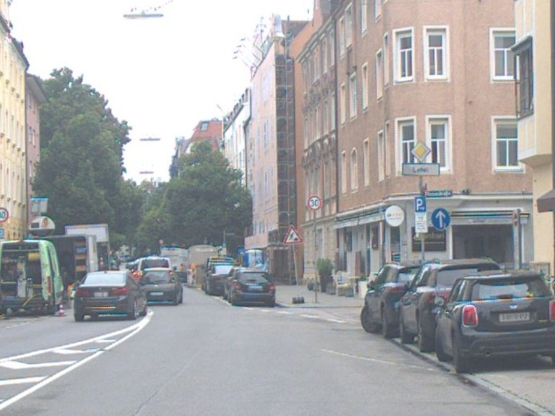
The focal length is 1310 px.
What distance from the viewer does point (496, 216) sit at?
51867 mm

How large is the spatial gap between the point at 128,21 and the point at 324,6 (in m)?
31.7

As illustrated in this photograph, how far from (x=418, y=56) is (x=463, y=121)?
119 inches

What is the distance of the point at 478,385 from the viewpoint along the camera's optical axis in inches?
706

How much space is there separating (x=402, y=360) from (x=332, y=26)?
4974cm

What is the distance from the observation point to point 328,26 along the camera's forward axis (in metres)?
71.4

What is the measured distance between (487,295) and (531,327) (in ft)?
2.69

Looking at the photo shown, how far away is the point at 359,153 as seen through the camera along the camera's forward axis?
208 feet

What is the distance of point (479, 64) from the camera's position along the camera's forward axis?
52.2 meters

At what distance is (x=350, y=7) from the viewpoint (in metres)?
64.5

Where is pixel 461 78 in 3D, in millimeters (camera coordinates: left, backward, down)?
(-7299, -52001, -4877)

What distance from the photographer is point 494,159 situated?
2054 inches

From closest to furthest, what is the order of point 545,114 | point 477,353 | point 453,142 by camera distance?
1. point 477,353
2. point 545,114
3. point 453,142

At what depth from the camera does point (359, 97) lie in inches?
2486

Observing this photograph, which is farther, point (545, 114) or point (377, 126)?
point (377, 126)

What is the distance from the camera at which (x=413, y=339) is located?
88.8 ft

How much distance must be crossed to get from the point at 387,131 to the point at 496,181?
16.0 ft

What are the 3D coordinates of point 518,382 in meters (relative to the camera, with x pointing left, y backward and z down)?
(-3.28, -17.77, 2.26)

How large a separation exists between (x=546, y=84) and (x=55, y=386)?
796 inches

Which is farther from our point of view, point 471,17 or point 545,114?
point 471,17

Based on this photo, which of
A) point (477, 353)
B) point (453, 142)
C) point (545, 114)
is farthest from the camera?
point (453, 142)

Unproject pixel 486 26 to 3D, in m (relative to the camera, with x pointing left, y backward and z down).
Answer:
(-8.29, -52.32, -6.87)

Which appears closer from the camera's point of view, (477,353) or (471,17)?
(477,353)
